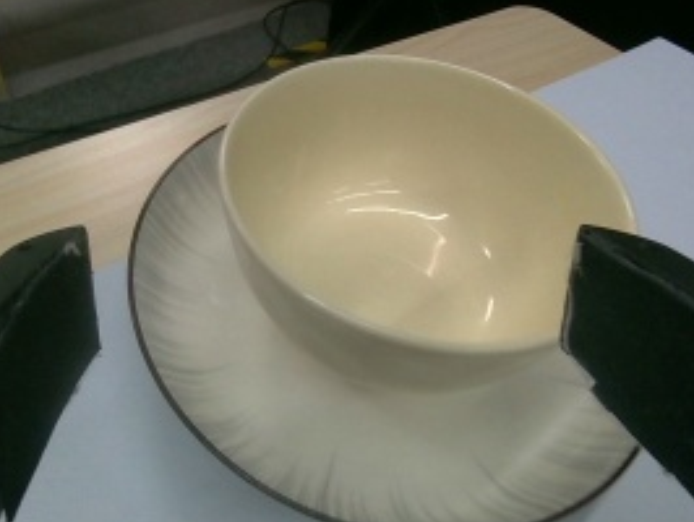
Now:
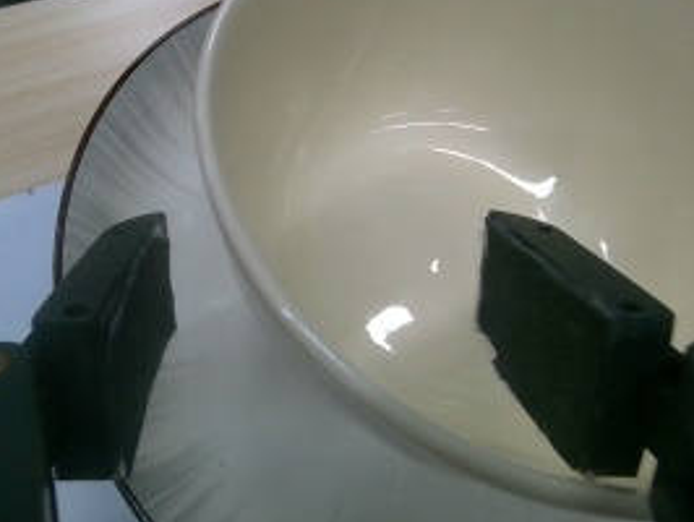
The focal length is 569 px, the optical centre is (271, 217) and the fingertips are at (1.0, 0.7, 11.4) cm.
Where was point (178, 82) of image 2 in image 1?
[193, 185]
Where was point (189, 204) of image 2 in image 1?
[210, 268]
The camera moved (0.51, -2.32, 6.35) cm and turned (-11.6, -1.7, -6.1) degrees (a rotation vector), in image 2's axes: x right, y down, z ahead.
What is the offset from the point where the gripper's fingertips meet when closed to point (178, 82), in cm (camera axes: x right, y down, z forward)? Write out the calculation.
Same point in image 1: (193, 185)
Lens distortion: small
With the camera's turn undone = (193, 185) rotated by (11.6, 1.7, 6.1) degrees = (218, 59)
Parallax in x = 218 − 178 = 40 px
Pixels from centre = 218 − 271 = -53 px
Depth = (focal length × move right − pixels from centre × move ahead) ÷ parallax = (569 × 0.51 − (-53) × 6.35) ÷ 40 = (290.19 − (-336.55)) ÷ 40 = 626.74 ÷ 40 = 15.7 cm
Right of the camera = (x − centre x) × depth ÷ focal length = (178 − 271) × 15.7 ÷ 569 = -2.6 cm
Down from the camera = (y − centre y) × depth ÷ focal length = (82 − 217) × 15.7 ÷ 569 = -3.7 cm
Offset = (right, down, depth) − fingertips = (-2.6, -3.7, 15.7) − (1.0, 0.7, 11.4) = (-3.6, -4.4, 4.3) cm
Between the fingers? no
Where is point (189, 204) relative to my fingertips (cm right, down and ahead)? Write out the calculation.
Same point in image 1: (210, 268)
Lens distortion: small
With the camera's turn undone = (210, 268) rotated by (11.6, 1.7, 6.1) degrees = (228, 147)
Parallax in y = 147 − 204 = -57 px
Pixels from centre = 147 − 217 = -70 px
Depth = (focal length × move down − pixels from centre × move ahead) ÷ parallax = (569 × (-2.32) − (-70) × 6.35) ÷ (-57) = (-1320.08 − (-444.5)) ÷ (-57) = -875.58 ÷ (-57) = 15.4 cm
Right of the camera = (x − centre x) × depth ÷ focal length = (189 − 271) × 15.4 ÷ 569 = -2.2 cm
Down from the camera = (y − centre y) × depth ÷ focal length = (204 − 217) × 15.4 ÷ 569 = -0.4 cm
Offset = (right, down, depth) − fingertips = (-2.2, -0.4, 15.4) − (1.0, 0.7, 11.4) = (-3.2, -1.1, 4.0) cm
Between the fingers? no
